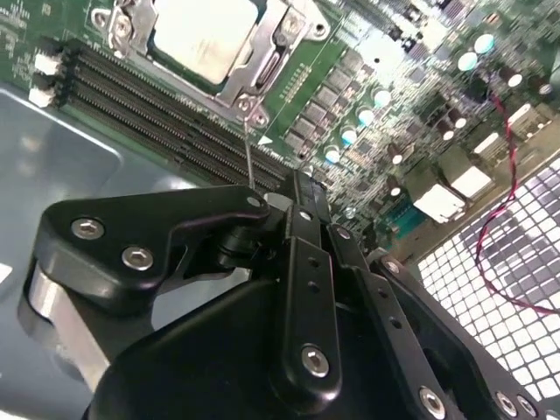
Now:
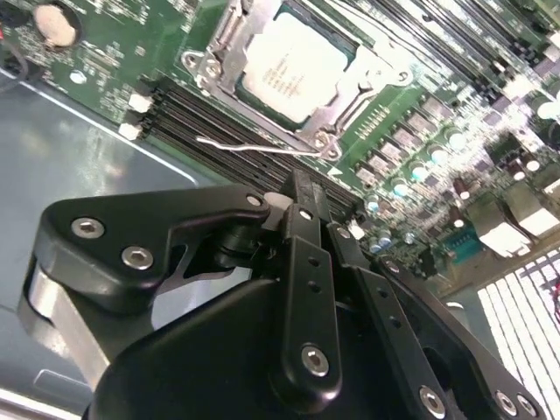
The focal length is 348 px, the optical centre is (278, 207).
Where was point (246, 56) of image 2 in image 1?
[154, 10]
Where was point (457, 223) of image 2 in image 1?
[393, 192]
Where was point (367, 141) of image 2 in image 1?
[294, 105]
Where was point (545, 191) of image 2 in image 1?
[476, 151]
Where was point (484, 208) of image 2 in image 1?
[421, 176]
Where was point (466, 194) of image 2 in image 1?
[399, 158]
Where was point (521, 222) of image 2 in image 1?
[454, 184]
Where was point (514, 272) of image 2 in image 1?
[451, 238]
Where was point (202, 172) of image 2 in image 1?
[125, 145]
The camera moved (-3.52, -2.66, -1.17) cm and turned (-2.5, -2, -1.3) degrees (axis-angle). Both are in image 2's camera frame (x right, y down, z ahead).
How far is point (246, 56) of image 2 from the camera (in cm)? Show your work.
Match in image 1: (154, 10)
Lens distortion: small
With the camera's turn undone = (154, 10) rotated by (2.5, 2, 1.3) degrees = (169, -11)
Parallax in x = 169 − 246 = -77 px
Pixels from centre = 169 − 278 = -109 px
Depth = (focal length × move right − pixels from centre × move ahead) / parallax = (348 × (-3.52) − (-109) × (-1.17)) / (-77) = (-1224.96 − 127.53) / (-77) = -1352.49 / (-77) = 17.6 cm
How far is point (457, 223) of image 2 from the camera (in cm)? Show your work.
Match in image 1: (393, 192)
Lens distortion: small
With the camera's turn undone = (393, 192) rotated by (2.5, 2, 1.3) degrees = (407, 179)
Parallax in x = 407 − 457 = -50 px
Pixels from centre = 407 − 278 = 129 px
Depth = (focal length × move right − pixels from centre × move ahead) / parallax = (348 × (-3.52) − 129 × (-1.17)) / (-50) = (-1224.96 − (-150.93)) / (-50) = -1074.03 / (-50) = 21.5 cm
